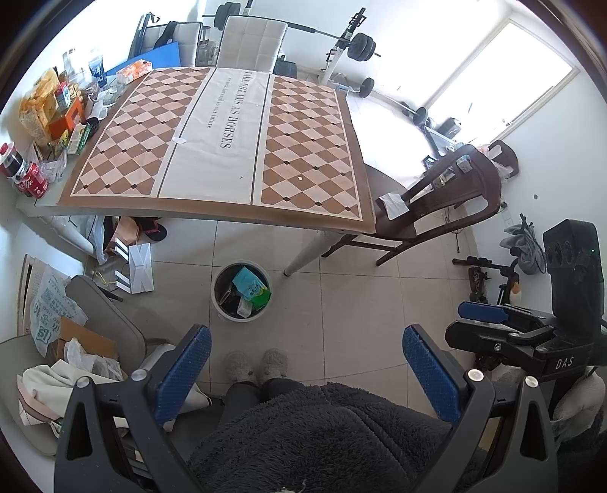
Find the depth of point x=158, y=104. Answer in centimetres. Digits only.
55.7
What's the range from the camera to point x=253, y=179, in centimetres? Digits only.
54.3
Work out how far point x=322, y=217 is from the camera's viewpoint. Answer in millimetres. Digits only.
571
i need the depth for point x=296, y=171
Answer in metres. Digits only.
0.600
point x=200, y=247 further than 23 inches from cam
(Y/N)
Y
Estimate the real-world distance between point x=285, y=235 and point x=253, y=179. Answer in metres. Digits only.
0.893
